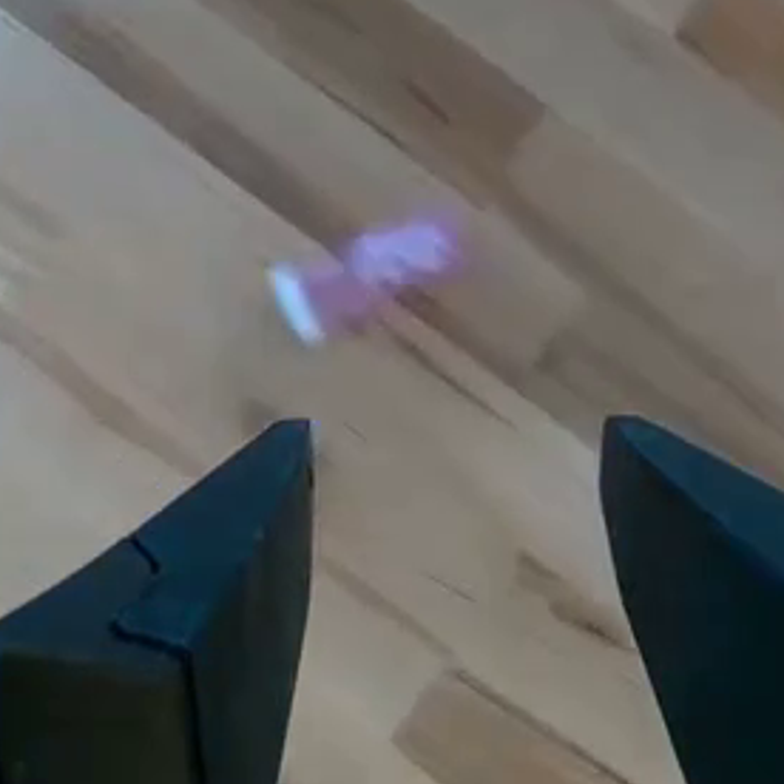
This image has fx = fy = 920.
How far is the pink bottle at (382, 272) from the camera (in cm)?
32.5
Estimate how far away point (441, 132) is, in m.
0.324
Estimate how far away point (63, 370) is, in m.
0.334
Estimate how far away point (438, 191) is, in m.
0.325
